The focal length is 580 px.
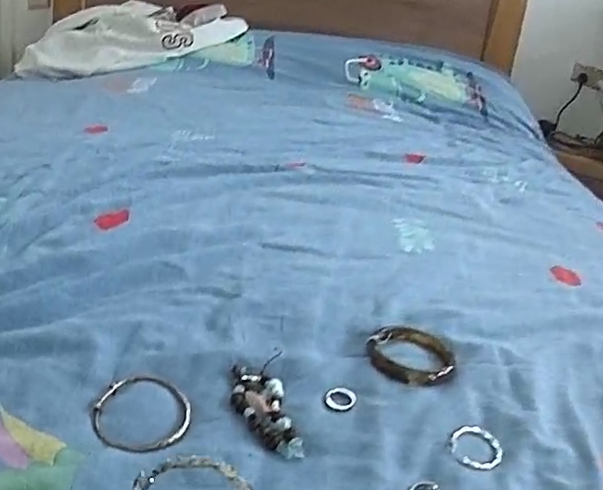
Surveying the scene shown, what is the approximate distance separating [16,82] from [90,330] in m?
1.152

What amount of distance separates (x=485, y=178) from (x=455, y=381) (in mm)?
610

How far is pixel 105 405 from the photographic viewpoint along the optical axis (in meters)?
0.381

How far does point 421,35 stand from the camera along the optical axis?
1.833 meters

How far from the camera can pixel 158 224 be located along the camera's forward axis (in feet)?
2.035

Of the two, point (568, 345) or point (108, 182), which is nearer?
point (568, 345)

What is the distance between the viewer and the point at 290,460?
36.0 cm

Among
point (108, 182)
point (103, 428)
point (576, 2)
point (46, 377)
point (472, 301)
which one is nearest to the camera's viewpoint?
point (103, 428)

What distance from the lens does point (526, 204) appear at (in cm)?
90.2

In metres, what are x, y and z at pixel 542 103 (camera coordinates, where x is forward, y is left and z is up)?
(1.982, -0.884, 0.571)

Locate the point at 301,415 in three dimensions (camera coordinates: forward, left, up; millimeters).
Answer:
(396, 0, -121)

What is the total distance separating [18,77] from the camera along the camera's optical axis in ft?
4.458

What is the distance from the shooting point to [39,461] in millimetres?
327

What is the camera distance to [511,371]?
46.1cm

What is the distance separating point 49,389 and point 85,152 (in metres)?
0.522

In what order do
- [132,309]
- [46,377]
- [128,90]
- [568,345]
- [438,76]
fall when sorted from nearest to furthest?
[46,377] → [132,309] → [568,345] → [128,90] → [438,76]

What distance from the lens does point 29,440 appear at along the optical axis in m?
0.340

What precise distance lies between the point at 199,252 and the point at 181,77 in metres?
0.901

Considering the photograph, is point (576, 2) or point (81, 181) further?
point (576, 2)

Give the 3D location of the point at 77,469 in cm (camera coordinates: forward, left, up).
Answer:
(32.7, 14.5, -13.8)

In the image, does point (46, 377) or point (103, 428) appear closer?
point (103, 428)

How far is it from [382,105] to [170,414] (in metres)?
1.100

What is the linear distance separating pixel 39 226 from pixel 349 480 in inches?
17.43
